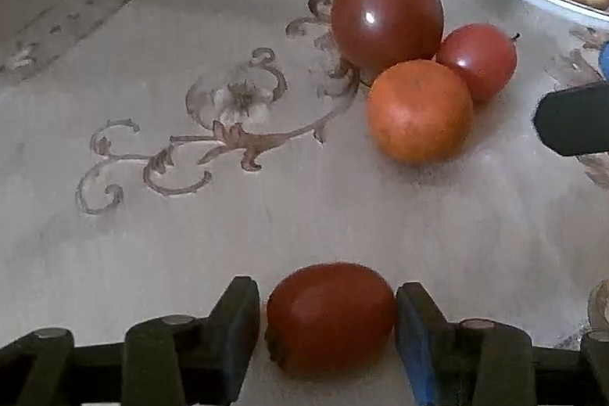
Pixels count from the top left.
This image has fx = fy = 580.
width of the orange fruit near <420, 108>?
3.3 centimeters
How far are the orange fruit near <420, 108> and the dark red tomato near <333, 313> from each other?
6.9 centimeters
Which one's further back, the dark red tomato near <333, 313> or the orange fruit near <420, 108>?
the orange fruit
